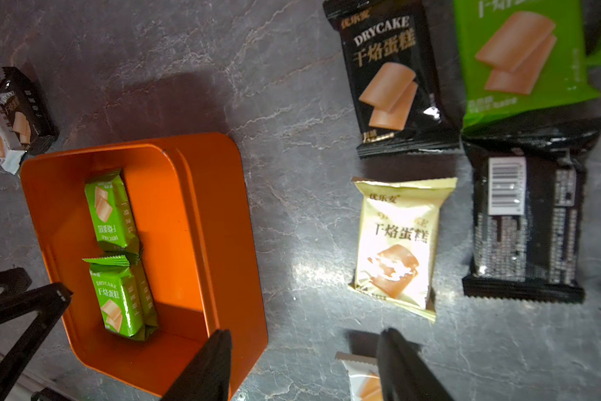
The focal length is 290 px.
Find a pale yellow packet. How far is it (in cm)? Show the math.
Location: (400, 206)
Edges: (386, 300), (404, 182)
Apparent span = √((404 - 386)² + (300 - 182)²) = 119 px
Real span ≈ 6.9 cm
Depth = focal length · real span / apparent span = 290 · 6.9 / 119 = 16.8 cm
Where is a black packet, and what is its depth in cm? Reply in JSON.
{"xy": [378, 17], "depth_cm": 14.4}
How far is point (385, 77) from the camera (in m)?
0.15
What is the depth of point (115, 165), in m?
0.28
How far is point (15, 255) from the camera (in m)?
0.42
